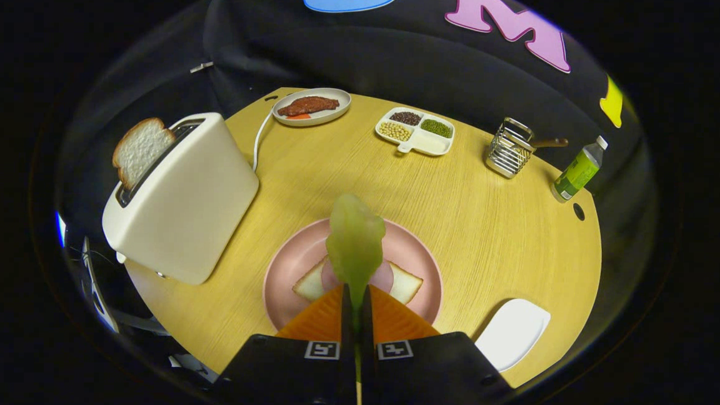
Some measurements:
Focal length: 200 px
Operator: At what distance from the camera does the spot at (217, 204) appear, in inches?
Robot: ~8.2 inches.
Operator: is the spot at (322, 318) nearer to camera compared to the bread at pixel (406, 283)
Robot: Yes.
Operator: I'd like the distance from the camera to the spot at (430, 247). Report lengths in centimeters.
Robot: ~25.8 centimeters.
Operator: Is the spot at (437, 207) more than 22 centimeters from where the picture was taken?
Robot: Yes.
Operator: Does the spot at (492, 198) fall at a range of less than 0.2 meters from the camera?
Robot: No.
